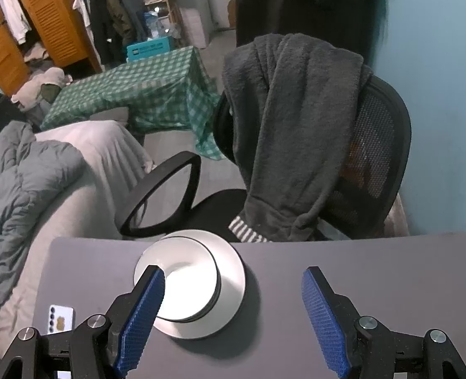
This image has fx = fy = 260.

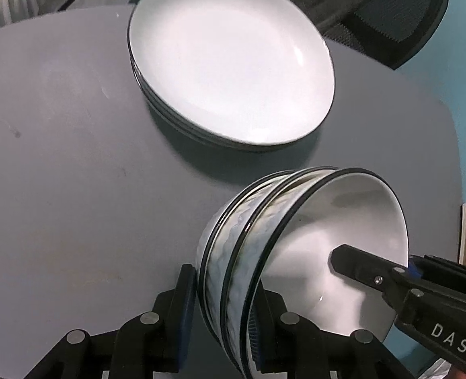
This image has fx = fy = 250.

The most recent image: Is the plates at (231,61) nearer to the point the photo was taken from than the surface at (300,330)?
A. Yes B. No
B. No
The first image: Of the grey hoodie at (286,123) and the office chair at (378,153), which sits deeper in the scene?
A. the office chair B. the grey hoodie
B. the grey hoodie
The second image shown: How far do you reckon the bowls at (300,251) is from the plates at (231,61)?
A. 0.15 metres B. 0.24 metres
A. 0.15 metres
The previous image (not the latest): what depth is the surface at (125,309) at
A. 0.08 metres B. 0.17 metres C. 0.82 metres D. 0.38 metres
A. 0.08 metres
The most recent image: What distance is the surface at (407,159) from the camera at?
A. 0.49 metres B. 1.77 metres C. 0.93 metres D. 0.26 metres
D. 0.26 metres
